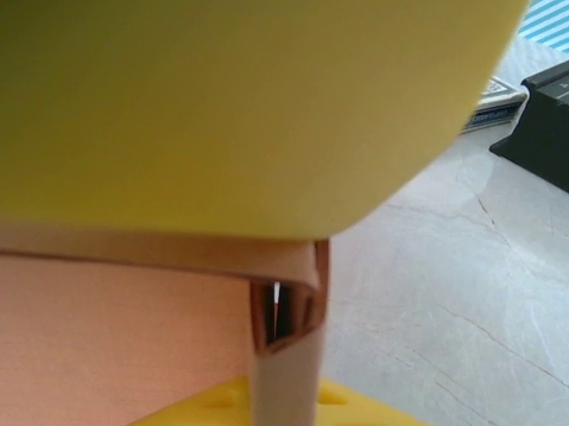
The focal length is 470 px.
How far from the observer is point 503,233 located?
0.212 meters

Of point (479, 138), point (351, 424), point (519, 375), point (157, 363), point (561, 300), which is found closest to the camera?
point (351, 424)

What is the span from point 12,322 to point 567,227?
0.229 metres

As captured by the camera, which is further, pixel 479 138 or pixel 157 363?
pixel 479 138

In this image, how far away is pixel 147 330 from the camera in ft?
0.287

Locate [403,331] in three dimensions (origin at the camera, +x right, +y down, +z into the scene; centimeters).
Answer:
(4.1, 4.2, 16.4)

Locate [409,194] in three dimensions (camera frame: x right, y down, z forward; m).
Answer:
(0.060, -0.009, 0.227)

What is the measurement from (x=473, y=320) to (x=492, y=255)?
40 millimetres

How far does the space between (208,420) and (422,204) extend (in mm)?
173

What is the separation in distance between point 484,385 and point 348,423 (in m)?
0.102

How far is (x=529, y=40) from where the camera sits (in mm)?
425

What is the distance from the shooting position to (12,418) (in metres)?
0.099

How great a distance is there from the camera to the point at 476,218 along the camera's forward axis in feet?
0.715

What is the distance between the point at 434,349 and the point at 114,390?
10.8 cm

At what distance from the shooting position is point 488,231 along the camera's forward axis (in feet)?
0.693

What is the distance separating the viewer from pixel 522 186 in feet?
0.795

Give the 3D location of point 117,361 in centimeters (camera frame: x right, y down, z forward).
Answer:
(-3.3, 3.0, 9.1)

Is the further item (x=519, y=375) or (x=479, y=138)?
(x=479, y=138)

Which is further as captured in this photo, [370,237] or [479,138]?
[479,138]

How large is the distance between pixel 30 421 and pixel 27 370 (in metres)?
0.018

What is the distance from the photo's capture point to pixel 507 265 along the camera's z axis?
19.6 cm

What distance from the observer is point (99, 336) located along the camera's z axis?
8.8 centimetres

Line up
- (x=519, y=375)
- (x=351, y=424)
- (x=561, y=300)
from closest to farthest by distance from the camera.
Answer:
(x=351, y=424) < (x=519, y=375) < (x=561, y=300)
